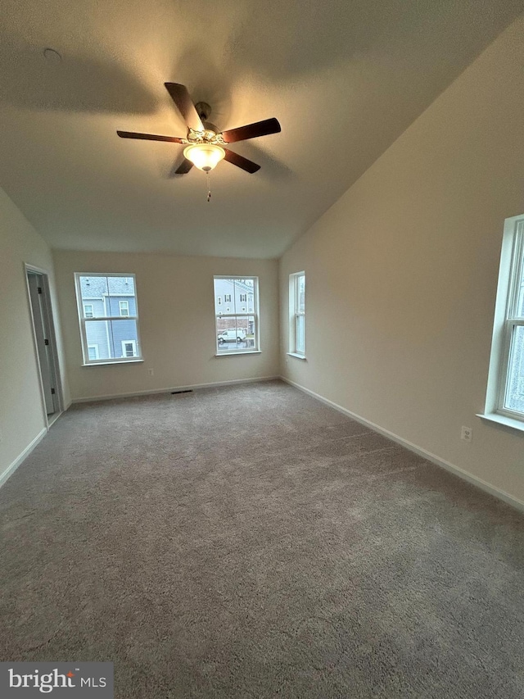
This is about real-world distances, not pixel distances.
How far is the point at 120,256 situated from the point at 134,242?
1.50 feet

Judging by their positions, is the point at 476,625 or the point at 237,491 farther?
the point at 237,491

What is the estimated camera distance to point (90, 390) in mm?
4578

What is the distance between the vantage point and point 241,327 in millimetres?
5434

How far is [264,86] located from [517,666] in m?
3.47

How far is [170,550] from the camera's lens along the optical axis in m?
1.75

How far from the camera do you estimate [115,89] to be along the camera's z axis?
6.62ft

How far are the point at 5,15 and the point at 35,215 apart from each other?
6.85ft

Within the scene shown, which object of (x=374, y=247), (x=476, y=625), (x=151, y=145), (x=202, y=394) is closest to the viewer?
(x=476, y=625)

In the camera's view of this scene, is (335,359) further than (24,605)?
Yes

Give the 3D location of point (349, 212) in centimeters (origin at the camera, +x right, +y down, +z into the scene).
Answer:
(104, -163, 345)

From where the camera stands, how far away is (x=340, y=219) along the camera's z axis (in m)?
3.61

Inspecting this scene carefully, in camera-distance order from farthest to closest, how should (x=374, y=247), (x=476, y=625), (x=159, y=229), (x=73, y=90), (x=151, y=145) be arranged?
(x=159, y=229) > (x=374, y=247) > (x=151, y=145) > (x=73, y=90) > (x=476, y=625)

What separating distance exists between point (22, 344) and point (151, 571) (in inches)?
105

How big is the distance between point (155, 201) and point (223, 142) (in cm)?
165

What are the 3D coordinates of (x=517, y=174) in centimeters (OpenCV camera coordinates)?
(168, -114, 190)

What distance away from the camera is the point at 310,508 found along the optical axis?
2.09 metres

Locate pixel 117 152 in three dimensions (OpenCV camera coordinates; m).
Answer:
(-1.28, -1.75, 2.56)

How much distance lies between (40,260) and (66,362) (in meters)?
1.52

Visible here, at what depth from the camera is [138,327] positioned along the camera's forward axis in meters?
4.67

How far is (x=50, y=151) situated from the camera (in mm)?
2453

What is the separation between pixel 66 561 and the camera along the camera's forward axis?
168cm

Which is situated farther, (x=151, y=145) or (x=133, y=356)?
(x=133, y=356)
